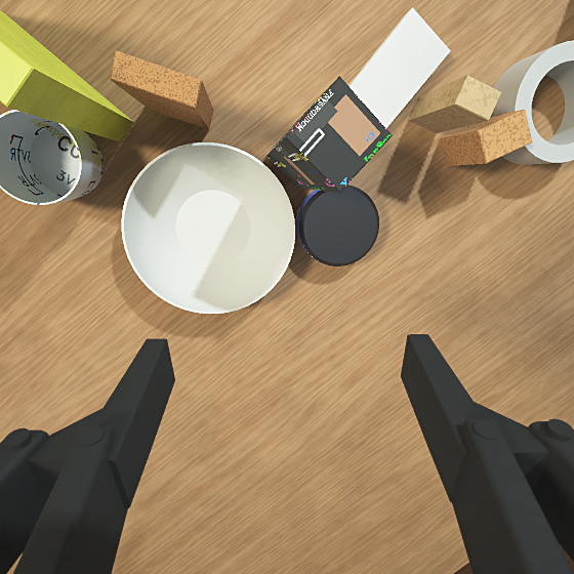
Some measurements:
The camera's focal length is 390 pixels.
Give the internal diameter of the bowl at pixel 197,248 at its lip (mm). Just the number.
160

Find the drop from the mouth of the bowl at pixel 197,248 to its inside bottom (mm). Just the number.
42

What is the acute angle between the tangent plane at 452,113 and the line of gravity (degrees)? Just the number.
0

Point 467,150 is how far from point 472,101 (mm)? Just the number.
65

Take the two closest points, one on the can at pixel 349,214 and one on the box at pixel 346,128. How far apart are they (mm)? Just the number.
13

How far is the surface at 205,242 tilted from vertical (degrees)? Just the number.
90

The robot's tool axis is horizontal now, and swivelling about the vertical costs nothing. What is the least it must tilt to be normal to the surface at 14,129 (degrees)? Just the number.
3

